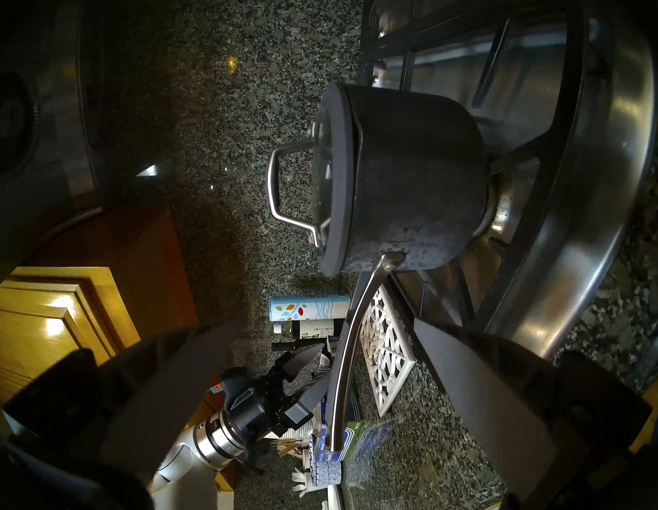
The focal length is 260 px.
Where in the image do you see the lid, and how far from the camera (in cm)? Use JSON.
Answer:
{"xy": [338, 172], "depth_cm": 14.7}

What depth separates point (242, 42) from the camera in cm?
45.9

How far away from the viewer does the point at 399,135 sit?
143mm

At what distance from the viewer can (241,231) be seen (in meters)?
0.68

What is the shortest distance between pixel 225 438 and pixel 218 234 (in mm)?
483

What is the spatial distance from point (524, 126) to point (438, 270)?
6.24 inches

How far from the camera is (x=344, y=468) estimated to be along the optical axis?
767 mm

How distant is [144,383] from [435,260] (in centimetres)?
18.4

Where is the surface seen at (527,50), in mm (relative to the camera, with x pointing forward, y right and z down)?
(127, 126, -129)

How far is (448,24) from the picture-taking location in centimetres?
18.6

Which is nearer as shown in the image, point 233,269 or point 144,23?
point 144,23

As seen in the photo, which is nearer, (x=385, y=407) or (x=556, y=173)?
(x=556, y=173)

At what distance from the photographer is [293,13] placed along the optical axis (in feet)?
1.45

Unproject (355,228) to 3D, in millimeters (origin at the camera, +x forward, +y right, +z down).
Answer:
(155, 16, -16)

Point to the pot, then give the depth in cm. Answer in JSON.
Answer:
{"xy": [414, 181], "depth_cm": 14.8}

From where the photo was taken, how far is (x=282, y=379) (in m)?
0.41

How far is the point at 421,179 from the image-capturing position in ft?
0.49

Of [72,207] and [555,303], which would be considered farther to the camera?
[72,207]

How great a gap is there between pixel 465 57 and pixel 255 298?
76.6cm
